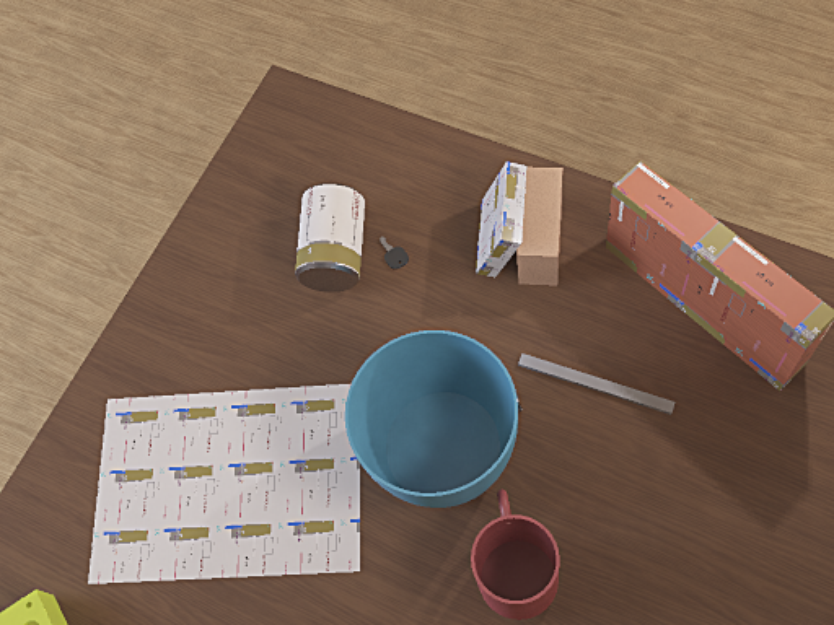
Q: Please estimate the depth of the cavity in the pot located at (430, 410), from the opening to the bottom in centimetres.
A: 12.5 centimeters
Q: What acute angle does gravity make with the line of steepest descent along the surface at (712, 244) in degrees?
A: 90 deg
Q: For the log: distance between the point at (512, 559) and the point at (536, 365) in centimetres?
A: 21.4 centimeters
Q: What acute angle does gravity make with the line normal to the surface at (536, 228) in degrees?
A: 0 deg
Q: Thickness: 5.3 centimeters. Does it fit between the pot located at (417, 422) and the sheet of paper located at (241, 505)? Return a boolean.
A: false
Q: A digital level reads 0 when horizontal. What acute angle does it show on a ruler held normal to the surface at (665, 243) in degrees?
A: 0 deg
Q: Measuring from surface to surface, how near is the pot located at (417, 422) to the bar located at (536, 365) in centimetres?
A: 5.6 centimeters
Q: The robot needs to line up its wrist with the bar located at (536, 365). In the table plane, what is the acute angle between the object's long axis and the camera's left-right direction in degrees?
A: 22 deg
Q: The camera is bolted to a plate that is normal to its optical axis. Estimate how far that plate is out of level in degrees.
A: 25 deg
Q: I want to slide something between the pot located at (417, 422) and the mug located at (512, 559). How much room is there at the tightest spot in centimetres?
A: 1.0 centimeters
